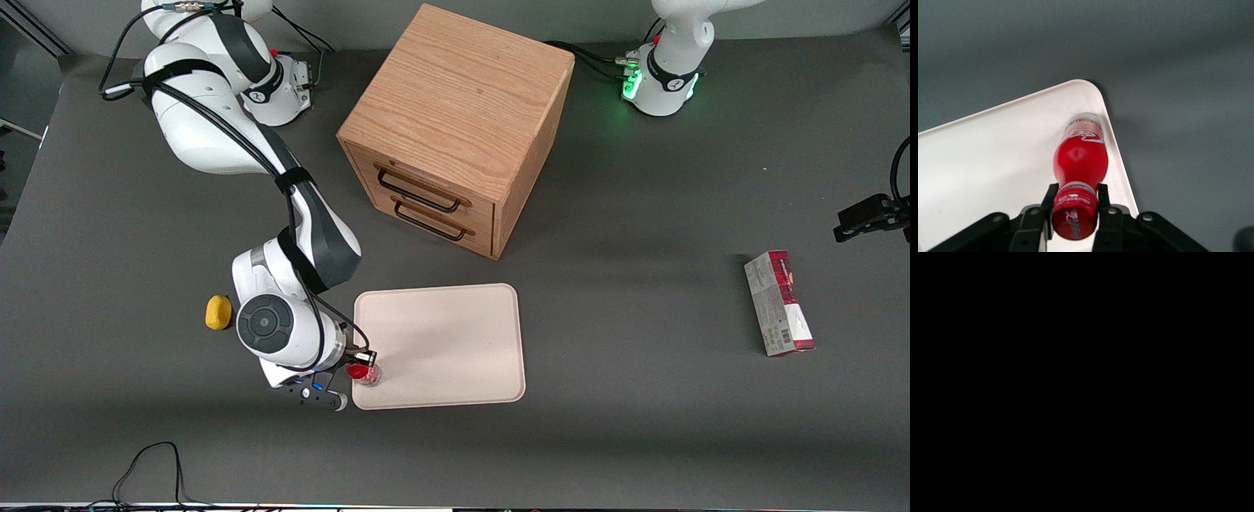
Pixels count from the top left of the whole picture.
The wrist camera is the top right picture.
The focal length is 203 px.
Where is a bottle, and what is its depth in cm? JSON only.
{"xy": [1080, 157], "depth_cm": 16.0}
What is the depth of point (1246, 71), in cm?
26.4
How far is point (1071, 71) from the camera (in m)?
0.270
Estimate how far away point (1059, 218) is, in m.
0.112
